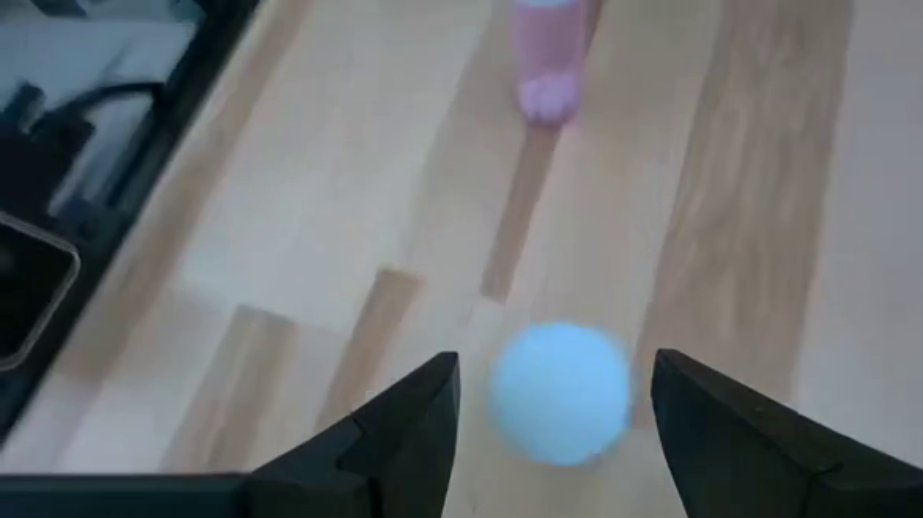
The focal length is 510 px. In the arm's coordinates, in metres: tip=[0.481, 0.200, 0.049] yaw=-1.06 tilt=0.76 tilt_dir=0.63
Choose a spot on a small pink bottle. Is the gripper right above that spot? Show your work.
Small pink bottle: pixel (552, 24)
Going straight down, the gripper lands at: (566, 408)
Offset right in the image ≈ 0.001 m
Offset up in the image ≈ 0.094 m
Image right, in the arm's axes = (cos(yaw), sin(yaw)) = (cos(-1.06), sin(-1.06)) = (0.489, -0.872)
Image up, in the arm's axes = (-sin(yaw), cos(yaw)) = (0.872, 0.489)
Move = offset right × image right + offset up × image up = 0.001 × (0.489, -0.872) + 0.094 × (0.872, 0.489) = (0.082, 0.045) m
Goal = tip + move = (0.481, 0.200) + (0.082, 0.045) = (0.563, 0.245) m
Length of the move = √(0.082² + 0.045²) = 0.094 m
Lined up (within 0.02 m)? 0.094 ≥ 0.02, so no
